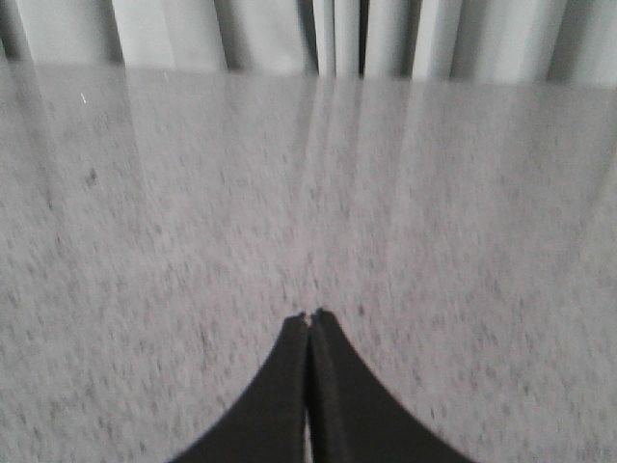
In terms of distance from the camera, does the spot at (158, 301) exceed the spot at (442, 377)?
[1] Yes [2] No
1
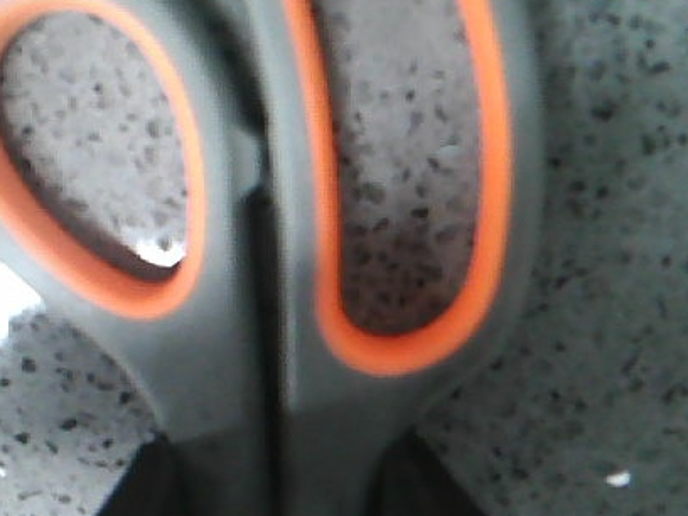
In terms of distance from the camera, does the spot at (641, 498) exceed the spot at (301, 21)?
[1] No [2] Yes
2
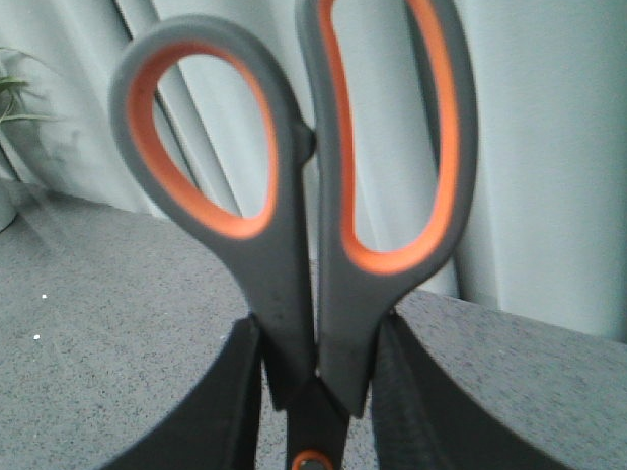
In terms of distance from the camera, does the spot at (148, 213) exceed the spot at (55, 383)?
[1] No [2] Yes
2
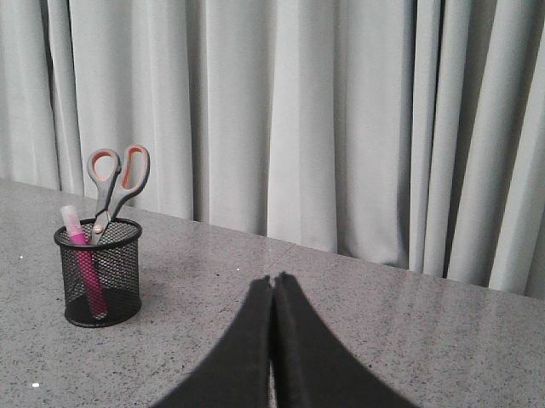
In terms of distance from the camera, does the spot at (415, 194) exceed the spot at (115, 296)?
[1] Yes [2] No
1
